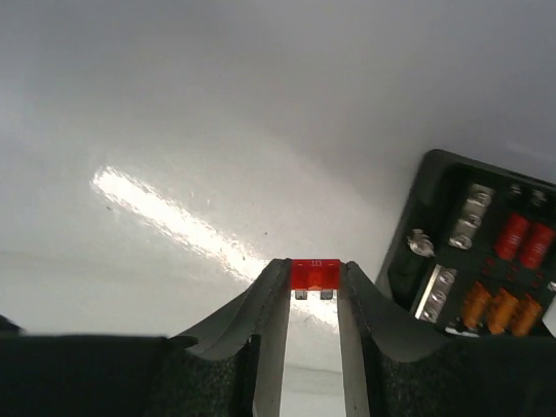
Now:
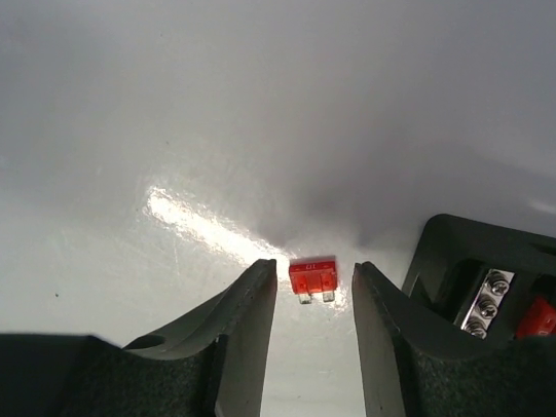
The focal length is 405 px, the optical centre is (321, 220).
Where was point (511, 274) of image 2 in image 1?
[490, 190]
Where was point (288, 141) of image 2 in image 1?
[315, 78]
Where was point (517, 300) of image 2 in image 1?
[496, 213]
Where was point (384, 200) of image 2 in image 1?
[389, 134]
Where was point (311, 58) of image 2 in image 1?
[338, 10]
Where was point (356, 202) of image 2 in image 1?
[366, 135]
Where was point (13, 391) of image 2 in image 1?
on the gripper
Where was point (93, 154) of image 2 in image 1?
[153, 80]
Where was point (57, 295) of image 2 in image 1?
[102, 209]
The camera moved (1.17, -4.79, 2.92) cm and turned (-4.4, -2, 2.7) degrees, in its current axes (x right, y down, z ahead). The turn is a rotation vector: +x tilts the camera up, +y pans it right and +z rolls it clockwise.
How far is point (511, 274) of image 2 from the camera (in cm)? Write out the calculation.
Match in image 1: (490, 190)
Lens distortion: small
Corrected for the turn = (490, 190) rotated by (4.4, 2, -2.7) degrees = (506, 149)
Shift in y = 149 - 274 = -125 px
Pixels from centre = 149 - 220 = -71 px
Depth = (focal length * move down - pixels from centre * move ahead) / shift = (405 * (-4.79) - (-71) * 2.92) / (-125) = (-1939.95 - (-207.32)) / (-125) = -1732.63 / (-125) = 13.9 cm
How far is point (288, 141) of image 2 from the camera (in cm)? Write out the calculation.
Match in image 1: (315, 78)
Lens distortion: small
Corrected for the turn = (315, 78) rotated by (4.4, 2, -2.7) degrees = (322, 42)
Shift in y = 42 - 141 = -99 px
Pixels from centre = 42 - 220 = -178 px
Depth = (focal length * move down - pixels from centre * move ahead) / shift = (405 * (-4.79) - (-178) * 2.92) / (-99) = (-1939.95 - (-519.76)) / (-99) = -1420.19 / (-99) = 14.3 cm
